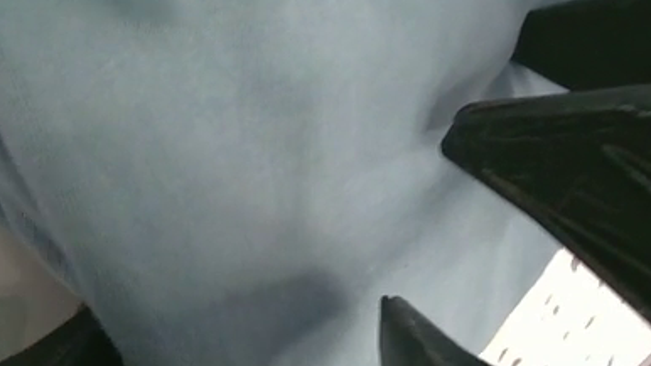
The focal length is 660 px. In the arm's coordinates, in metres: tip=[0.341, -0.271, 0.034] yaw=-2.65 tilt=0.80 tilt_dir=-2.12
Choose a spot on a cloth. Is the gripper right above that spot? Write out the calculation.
Cloth: at (184, 24)
Where the gripper would land: (253, 305)
Offset right in the image ≈ -0.011 m
Offset up in the image ≈ 0.064 m
Image right, in the arm's axes = (cos(yaw), sin(yaw)) = (cos(-2.65), sin(-2.65)) = (-0.882, -0.472)
Image up, in the arm's axes = (-sin(yaw), cos(yaw)) = (0.472, -0.882)
Move = offset right × image right + offset up × image up = -0.011 × (-0.882, -0.472) + 0.064 × (0.472, -0.882) = (0.040, -0.051) m
New position = tip + move = (0.341, -0.271) + (0.040, -0.051) = (0.381, -0.322) m
Length of the move = √(0.040² + (-0.051)²) = 0.065 m
Lined up (within 0.02 m)? 0.065 ≥ 0.02, so no
